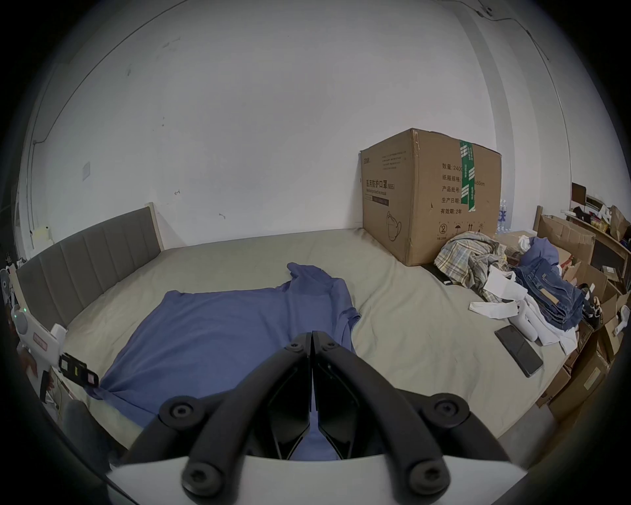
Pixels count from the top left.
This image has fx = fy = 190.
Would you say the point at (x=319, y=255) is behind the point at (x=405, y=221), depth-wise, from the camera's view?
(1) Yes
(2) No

(1)

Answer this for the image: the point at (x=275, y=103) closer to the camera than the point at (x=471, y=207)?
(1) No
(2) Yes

(1)

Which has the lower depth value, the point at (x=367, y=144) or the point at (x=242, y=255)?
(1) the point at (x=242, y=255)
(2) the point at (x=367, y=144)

(1)

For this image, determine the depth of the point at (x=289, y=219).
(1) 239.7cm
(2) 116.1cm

(2)

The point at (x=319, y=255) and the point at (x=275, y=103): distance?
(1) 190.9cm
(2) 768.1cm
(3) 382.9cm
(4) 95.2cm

(4)

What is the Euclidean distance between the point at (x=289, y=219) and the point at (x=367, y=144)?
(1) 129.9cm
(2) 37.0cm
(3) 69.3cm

(3)

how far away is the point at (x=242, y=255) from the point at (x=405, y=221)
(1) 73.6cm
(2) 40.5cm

(1)

